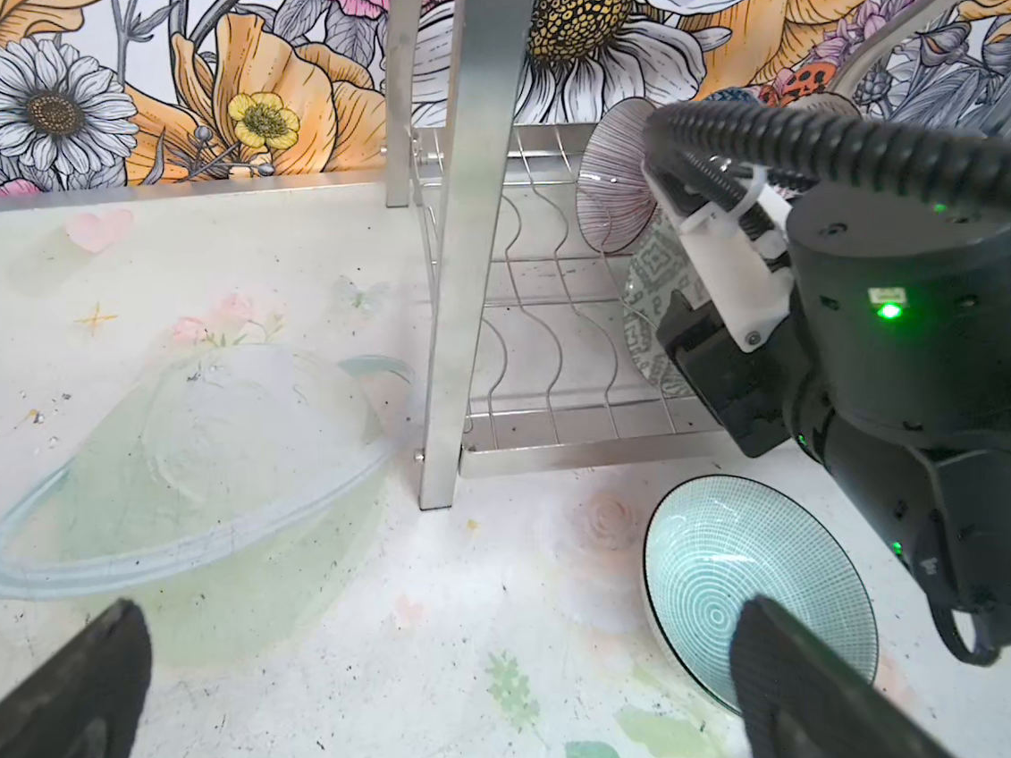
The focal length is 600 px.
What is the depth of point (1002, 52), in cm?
65.6
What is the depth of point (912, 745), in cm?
6.6
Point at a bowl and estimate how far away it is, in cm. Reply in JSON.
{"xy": [737, 544], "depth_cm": 34.8}
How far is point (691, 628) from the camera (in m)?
0.329
